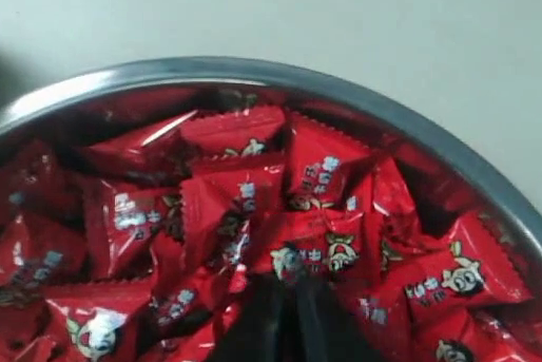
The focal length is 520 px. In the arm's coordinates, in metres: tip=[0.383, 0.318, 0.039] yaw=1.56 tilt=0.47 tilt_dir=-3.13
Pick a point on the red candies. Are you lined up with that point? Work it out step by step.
Red candies: at (233, 198)
Going straight down, the gripper lands at: (290, 288)
Error right in the picture ≈ -0.018 m
Error up in the picture ≈ 0.029 m
Picture right, in the arm's axes = (cos(yaw), sin(yaw)) = (cos(1.56), sin(1.56)) = (0.011, 1.000)
Picture up, in the arm's axes = (-sin(yaw), cos(yaw)) = (-1.000, 0.011)
Move = error right × picture right + error up × picture up = -0.018 × (0.011, 1.000) + 0.029 × (-1.000, 0.011) = (-0.029, -0.018) m
Target = tip + move = (0.383, 0.318) + (-0.029, -0.018) = (0.354, 0.300) m
Distance to move = √((-0.029)² + (-0.018)²) = 0.034 m
Lined up (within 0.02 m)? 0.034 ≥ 0.02, so no
